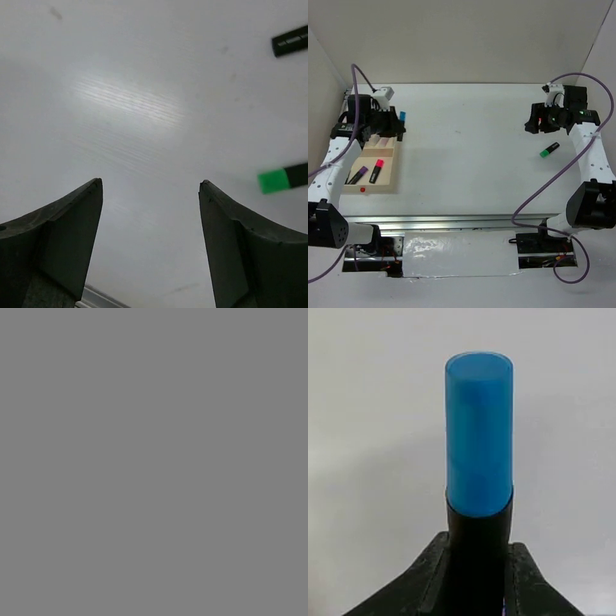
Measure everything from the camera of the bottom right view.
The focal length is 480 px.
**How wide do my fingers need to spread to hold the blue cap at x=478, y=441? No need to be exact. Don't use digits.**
Fourteen millimetres

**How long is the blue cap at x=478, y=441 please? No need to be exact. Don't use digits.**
Thirty-five millimetres

